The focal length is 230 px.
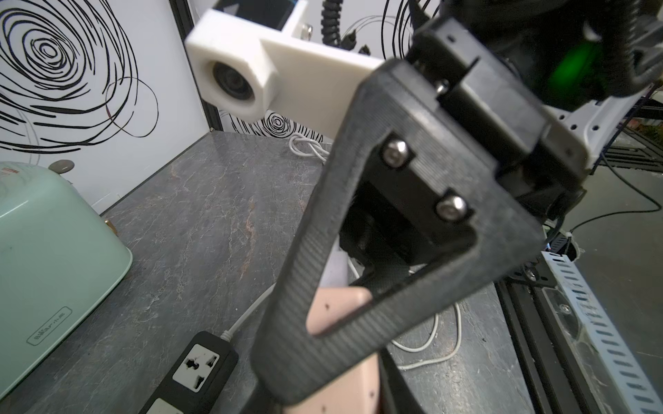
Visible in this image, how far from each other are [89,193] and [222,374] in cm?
45.8

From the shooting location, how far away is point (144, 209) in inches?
18.18

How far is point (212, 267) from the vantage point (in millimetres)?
366

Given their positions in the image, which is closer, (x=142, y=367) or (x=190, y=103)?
(x=142, y=367)

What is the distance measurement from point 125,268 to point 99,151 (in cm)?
28.2

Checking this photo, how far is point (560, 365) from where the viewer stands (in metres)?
0.275

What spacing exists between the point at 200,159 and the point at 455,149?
0.659 metres

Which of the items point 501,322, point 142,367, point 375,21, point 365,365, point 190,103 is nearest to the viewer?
point 365,365

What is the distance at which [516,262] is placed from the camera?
2.44 inches

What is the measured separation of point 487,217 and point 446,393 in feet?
0.916

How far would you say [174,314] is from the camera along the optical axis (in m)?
0.312

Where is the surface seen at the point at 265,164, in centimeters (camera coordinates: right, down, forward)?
(-16.2, -10.5, 58.3)

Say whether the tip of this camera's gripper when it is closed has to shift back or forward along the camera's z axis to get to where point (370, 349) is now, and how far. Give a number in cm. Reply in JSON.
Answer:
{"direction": "back", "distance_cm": 3.7}

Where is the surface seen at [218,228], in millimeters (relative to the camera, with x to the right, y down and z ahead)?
(-203, 34, 426)

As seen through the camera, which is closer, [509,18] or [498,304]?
[509,18]

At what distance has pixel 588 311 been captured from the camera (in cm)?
31.3

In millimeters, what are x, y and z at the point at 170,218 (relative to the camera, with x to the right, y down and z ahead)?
(-305, 18, 443)

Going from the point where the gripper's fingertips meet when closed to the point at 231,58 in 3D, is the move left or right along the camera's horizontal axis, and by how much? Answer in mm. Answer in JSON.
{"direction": "left", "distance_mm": 38}

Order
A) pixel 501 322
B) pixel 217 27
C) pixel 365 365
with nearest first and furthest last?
pixel 365 365, pixel 217 27, pixel 501 322

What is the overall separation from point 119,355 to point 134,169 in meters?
0.408

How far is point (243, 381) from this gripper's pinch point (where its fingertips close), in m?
0.230

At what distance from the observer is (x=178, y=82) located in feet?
2.019

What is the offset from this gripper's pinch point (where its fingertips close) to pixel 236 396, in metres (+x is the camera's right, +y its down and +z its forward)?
(-0.101, 0.138, 0.154)

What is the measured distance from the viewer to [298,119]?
11.8 centimetres

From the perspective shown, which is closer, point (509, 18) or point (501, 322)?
point (509, 18)

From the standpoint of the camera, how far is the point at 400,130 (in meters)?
0.064

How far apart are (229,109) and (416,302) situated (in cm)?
10.8
